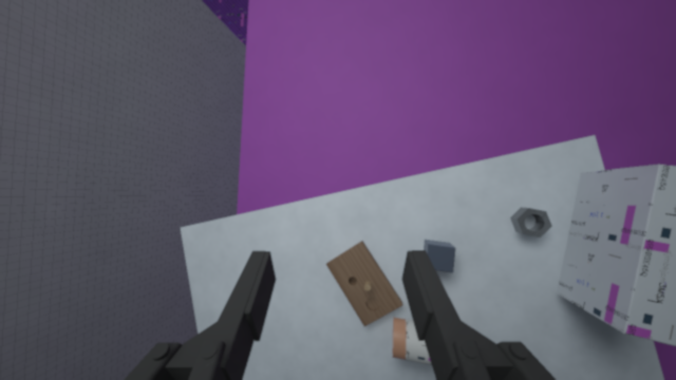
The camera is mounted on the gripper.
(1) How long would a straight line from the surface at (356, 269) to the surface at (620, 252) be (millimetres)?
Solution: 267mm.
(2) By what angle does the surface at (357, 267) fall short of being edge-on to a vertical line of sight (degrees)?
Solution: 90°.
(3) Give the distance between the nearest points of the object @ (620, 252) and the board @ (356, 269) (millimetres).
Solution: 183mm.
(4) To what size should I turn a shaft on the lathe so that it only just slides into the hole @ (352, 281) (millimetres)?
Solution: 12mm.
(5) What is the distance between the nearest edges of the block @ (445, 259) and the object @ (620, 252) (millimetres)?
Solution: 126mm.
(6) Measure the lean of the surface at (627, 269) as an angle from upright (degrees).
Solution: 0°.
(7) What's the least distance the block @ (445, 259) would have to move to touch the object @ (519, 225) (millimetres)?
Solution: 79mm.
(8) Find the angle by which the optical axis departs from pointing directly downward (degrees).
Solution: 12°.
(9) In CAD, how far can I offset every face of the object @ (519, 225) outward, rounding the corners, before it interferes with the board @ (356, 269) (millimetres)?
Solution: 171mm.
